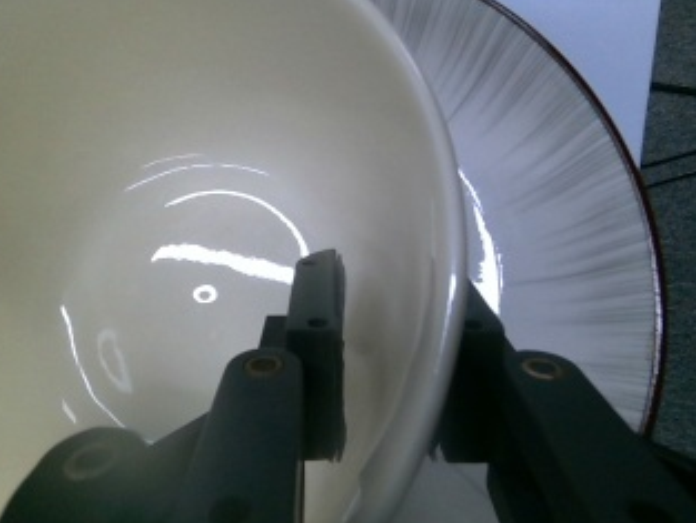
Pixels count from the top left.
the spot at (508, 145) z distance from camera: 12.4cm
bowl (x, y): (138, 219)
